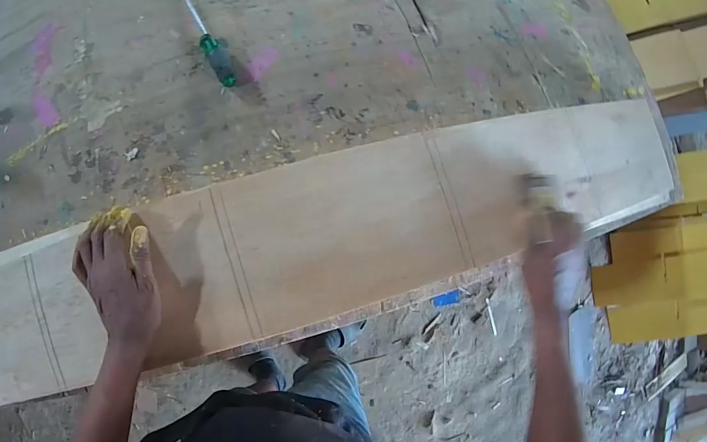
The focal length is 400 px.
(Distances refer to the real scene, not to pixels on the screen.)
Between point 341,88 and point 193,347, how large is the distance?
1.458 feet

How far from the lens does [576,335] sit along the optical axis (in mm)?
1574

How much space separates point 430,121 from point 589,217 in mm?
311

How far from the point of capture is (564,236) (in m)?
0.486

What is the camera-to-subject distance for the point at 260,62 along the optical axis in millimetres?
593

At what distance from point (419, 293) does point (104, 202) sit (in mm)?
500

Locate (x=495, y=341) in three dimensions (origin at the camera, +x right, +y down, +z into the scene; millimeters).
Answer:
(602, 482, 1508)

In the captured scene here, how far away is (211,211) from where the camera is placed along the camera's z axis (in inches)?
18.31

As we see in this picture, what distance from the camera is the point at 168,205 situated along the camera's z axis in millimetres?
461

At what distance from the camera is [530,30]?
2.375 feet

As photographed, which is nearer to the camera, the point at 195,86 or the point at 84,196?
the point at 84,196

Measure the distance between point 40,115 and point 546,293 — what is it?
83.6cm

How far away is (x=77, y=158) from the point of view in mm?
509

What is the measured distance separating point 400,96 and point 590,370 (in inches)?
67.37

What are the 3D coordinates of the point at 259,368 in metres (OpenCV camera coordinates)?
(-0.321, 0.511, 1.273)

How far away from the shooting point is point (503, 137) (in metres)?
0.561

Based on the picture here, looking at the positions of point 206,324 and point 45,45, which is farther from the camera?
point 45,45

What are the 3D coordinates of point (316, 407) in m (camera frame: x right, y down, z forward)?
(-0.051, 0.275, 0.537)

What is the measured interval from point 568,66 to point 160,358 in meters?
0.922

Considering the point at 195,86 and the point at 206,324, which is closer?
the point at 206,324

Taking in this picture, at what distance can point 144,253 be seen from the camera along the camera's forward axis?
397mm
